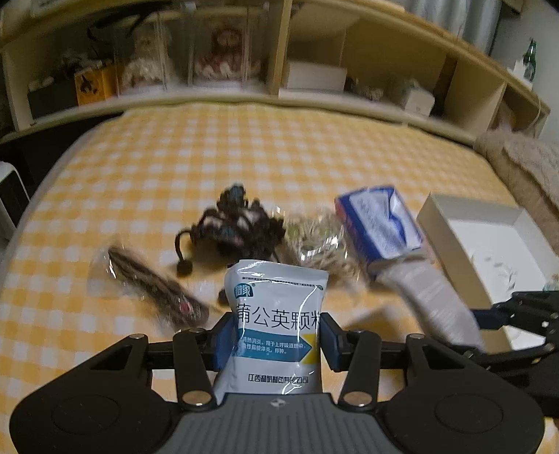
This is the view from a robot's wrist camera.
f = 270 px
Point (349, 395) is at a depth of 57 mm.
The depth of point (371, 354) is 80 mm.
Looking through the camera, point (236, 29) is about 514 mm away.
Measured from the camera, point (164, 248) sits behind point (206, 349) by 176 mm.
In camera coordinates, point (295, 113) has a depth of 551 mm.
